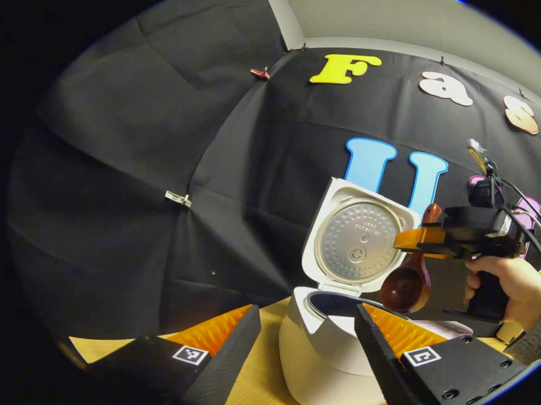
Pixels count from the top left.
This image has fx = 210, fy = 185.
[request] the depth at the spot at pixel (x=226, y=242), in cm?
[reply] about 69.8 cm
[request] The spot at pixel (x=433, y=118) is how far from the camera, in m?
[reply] about 0.478 m
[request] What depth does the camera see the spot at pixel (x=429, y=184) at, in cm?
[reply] about 45.4 cm
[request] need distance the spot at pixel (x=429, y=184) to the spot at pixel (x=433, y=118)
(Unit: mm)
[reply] about 296 mm
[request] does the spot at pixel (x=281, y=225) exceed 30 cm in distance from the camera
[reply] yes
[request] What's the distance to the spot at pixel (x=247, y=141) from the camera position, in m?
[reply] about 0.758 m
